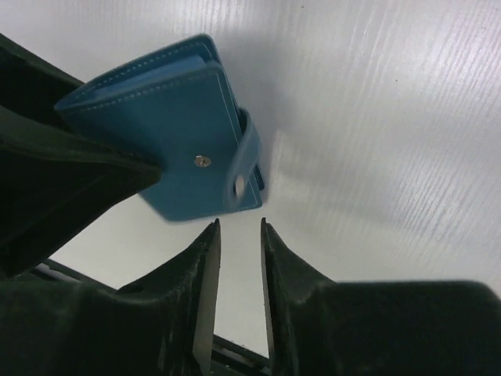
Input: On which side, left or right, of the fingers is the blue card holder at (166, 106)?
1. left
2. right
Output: 1. left
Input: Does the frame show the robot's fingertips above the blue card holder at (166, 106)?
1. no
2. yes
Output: 1. no
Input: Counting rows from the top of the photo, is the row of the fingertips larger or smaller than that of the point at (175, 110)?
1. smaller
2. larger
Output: 2. larger
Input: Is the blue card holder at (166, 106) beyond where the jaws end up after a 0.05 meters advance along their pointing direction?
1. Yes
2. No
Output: 2. No
